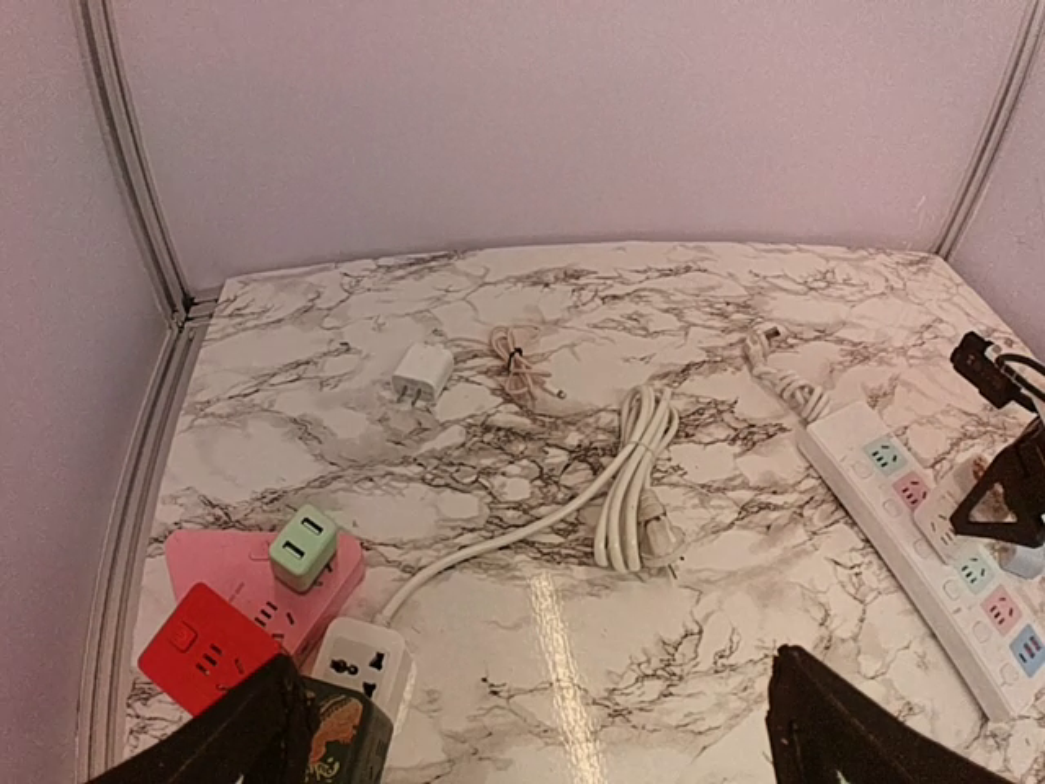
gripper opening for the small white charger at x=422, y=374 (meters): 0.04
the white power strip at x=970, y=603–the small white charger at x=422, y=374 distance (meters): 0.48
